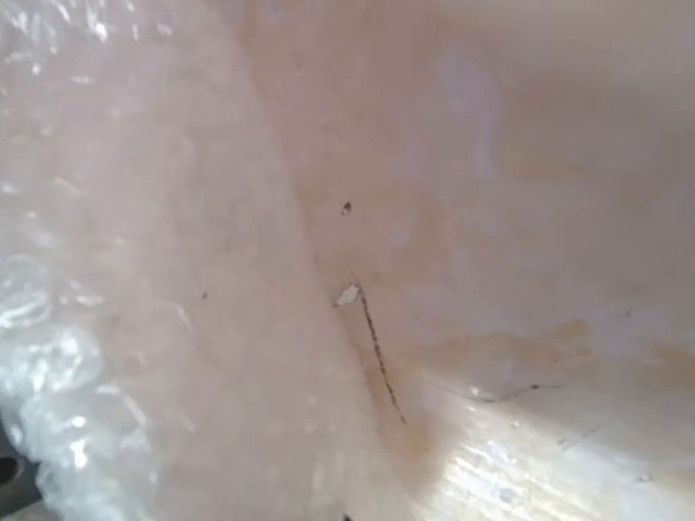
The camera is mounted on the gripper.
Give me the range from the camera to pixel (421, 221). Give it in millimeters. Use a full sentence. Pixel (421, 221) lies at roughly 133 millimeters from the camera.
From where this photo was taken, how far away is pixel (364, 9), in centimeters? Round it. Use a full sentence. Relative to the camera, pixel (364, 9) sits at a depth of 13 centimeters.
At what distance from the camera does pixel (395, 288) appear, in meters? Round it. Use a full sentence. In camera coordinates, pixel (395, 288) has a depth of 0.14 meters.
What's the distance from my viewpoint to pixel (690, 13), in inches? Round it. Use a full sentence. From the lens, pixel (690, 13) is about 4 inches away.
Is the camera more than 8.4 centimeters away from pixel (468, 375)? Yes.
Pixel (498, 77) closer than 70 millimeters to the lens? No.
